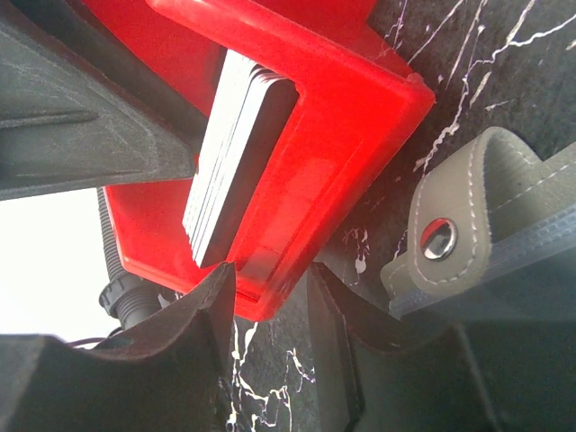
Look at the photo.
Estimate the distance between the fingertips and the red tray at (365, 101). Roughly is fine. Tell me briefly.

Something like 8 cm.

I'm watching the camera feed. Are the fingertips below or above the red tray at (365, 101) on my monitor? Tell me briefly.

The fingertips appear below the red tray at (365, 101) in the photo.

